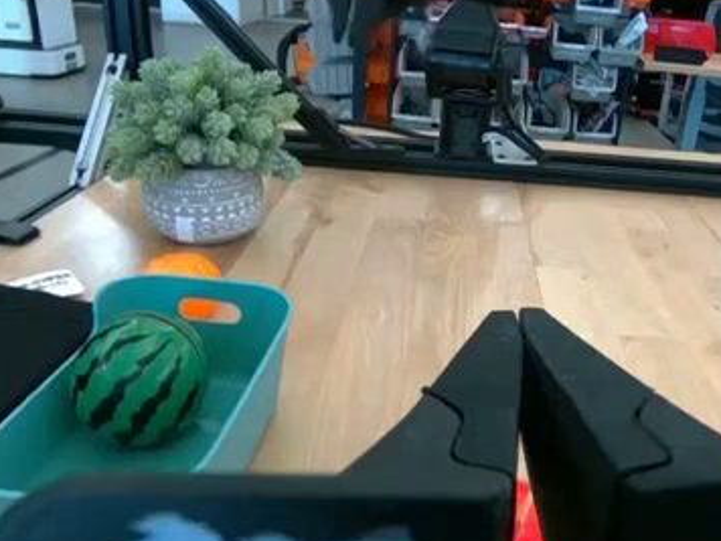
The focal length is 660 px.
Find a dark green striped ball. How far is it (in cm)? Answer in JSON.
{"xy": [138, 371], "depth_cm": 28.5}
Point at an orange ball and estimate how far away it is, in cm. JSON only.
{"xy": [189, 260], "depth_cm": 41.8}
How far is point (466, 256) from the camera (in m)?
0.531
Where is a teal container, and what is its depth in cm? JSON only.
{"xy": [39, 446], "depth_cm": 28.3}
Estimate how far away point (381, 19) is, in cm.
38.2
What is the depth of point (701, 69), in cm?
208.6
